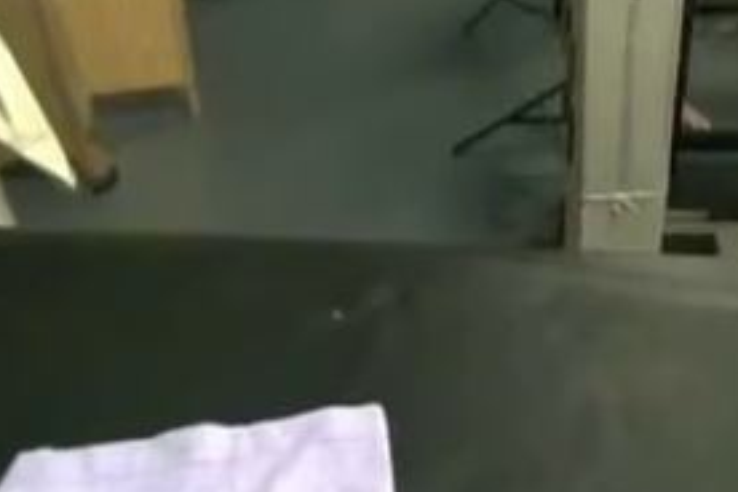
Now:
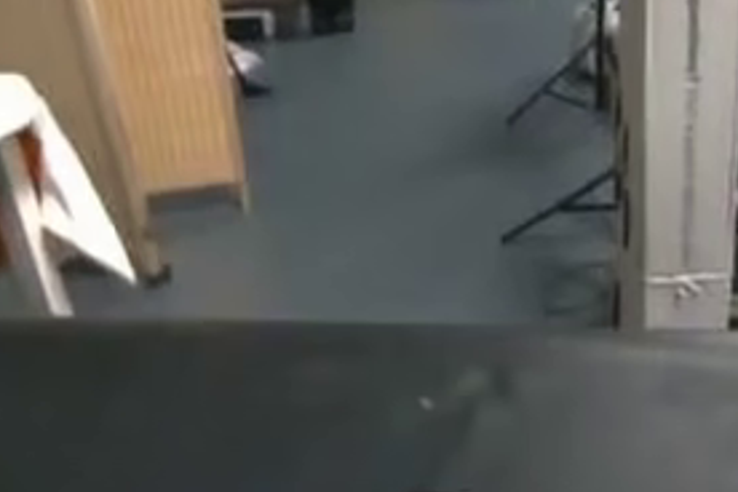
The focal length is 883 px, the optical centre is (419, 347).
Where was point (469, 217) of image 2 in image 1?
[414, 120]
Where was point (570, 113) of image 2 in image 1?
[526, 21]
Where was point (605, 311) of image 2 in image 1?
[551, 225]
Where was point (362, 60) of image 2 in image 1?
out of view
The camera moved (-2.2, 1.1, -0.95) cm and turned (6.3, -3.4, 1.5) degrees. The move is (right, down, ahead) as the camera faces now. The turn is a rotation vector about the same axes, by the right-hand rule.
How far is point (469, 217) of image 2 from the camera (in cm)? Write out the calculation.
Match in image 1: (414, 120)
Lens distortion: small
Without the rotation = (414, 120) rotated by (-6.3, 3.4, -1.5) degrees = (461, 220)
Shift in x = 461 - 469 = -8 px, too small to triangulate
Depth by eye ~ 263.3 cm
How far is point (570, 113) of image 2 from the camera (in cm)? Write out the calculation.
Match in image 1: (526, 21)
Lens distortion: small
Without the rotation = (526, 21) rotated by (-6.3, 3.4, -1.5) degrees = (568, 122)
Shift in y = 122 - 113 = 9 px, too small to triangulate
Depth by eye ~ 334.5 cm
